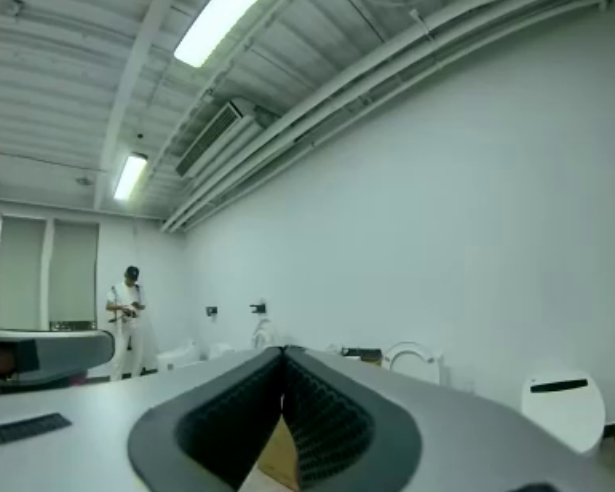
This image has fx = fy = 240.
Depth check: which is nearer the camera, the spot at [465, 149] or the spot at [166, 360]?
spot at [465, 149]
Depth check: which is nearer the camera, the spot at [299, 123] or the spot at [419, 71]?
spot at [419, 71]
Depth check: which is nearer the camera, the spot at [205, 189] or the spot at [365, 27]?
spot at [365, 27]
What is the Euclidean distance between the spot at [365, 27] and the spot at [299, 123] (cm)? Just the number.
96
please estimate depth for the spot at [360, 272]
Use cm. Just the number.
197
